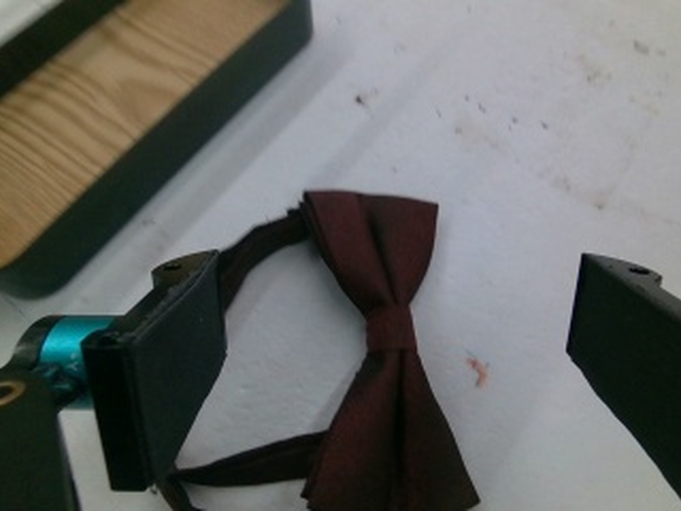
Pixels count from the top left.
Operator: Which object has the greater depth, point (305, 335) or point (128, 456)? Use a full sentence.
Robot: For point (305, 335) versus point (128, 456), the deeper object is point (305, 335).
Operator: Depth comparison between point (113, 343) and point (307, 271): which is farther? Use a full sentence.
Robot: Looking at point (113, 343) and point (307, 271), the one further back is point (307, 271).
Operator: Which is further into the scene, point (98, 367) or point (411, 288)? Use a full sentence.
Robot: Of the two, point (98, 367) and point (411, 288), the farther is point (411, 288).
